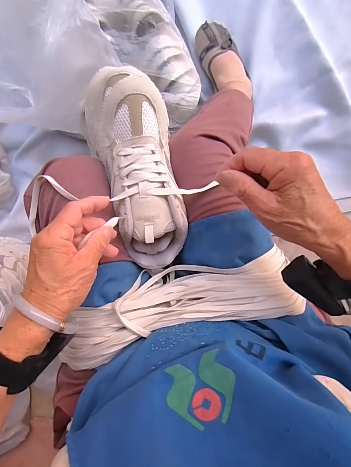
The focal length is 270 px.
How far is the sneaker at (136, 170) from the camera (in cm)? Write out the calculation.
Edge pixels: (115, 66), (153, 270)
Physical size across the view: about 27.6 cm
Apparent size = sqrt((153 - 115)^2 + (270 - 66)^2) = 208 px
Distance = focal length * physical size / apparent size = 270 * 27.6 / 208 = 35.8 cm
